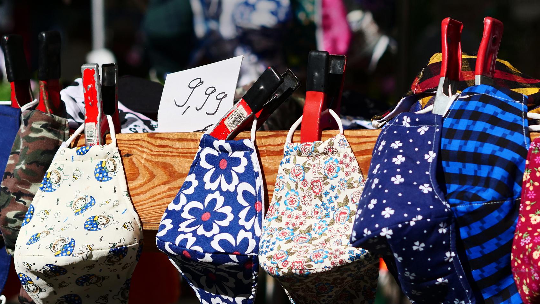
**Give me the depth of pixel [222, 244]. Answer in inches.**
29.5 inches.

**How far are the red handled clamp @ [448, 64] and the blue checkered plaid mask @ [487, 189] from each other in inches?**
4.7 inches.

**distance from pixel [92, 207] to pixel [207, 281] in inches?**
5.2 inches.

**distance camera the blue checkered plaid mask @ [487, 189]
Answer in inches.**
25.8 inches.

